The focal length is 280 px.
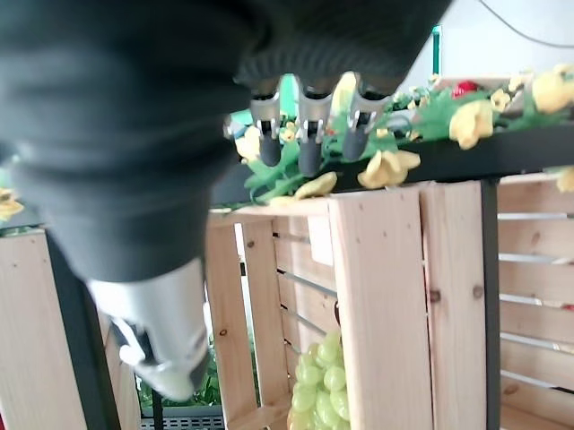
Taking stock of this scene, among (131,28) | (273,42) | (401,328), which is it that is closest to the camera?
(131,28)

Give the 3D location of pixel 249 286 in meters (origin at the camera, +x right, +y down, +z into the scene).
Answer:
(-0.046, 0.112, 0.551)

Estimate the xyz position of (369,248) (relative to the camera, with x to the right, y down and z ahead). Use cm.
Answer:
(4.8, 1.0, 14.2)

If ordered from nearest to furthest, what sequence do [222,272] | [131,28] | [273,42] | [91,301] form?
[131,28]
[273,42]
[91,301]
[222,272]

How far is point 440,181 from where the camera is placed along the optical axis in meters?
0.171

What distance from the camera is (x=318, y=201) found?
14.9 cm

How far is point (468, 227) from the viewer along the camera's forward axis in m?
0.162

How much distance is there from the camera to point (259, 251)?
1.822ft

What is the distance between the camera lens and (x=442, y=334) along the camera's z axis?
0.160 metres

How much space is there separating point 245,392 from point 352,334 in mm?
494

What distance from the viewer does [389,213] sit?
0.145 m

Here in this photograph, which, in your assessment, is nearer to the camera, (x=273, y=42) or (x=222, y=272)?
(x=273, y=42)

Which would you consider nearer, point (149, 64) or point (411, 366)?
point (149, 64)

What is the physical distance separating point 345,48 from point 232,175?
0.142 metres

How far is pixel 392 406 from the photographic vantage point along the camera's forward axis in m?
0.151

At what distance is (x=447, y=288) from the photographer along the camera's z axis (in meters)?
0.160

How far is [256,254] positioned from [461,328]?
0.414m

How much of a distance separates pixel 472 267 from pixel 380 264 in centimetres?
6.4

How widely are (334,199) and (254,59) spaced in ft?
0.286

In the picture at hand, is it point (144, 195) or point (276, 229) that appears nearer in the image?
point (144, 195)

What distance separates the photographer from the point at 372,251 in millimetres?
142

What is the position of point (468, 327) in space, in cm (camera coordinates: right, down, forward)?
(11.4, 5.8, 16.7)

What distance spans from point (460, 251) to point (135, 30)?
0.588ft
